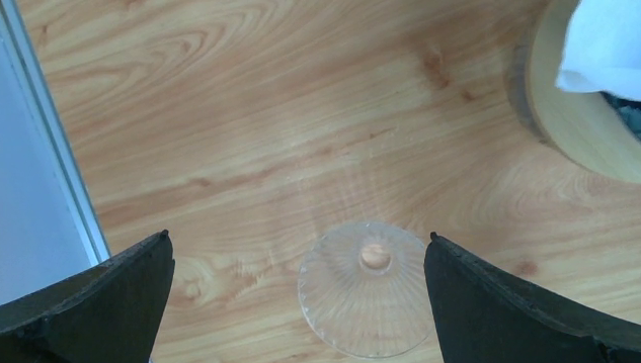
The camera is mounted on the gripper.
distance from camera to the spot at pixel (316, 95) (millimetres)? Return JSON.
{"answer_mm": 352}
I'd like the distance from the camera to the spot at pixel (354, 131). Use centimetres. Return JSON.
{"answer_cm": 35.1}
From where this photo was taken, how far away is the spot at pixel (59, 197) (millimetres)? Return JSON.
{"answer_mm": 444}
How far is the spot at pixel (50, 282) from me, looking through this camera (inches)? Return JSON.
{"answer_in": 15.8}
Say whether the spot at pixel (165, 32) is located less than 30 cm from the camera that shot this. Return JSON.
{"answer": false}
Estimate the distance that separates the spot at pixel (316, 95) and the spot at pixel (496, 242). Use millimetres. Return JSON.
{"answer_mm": 183}
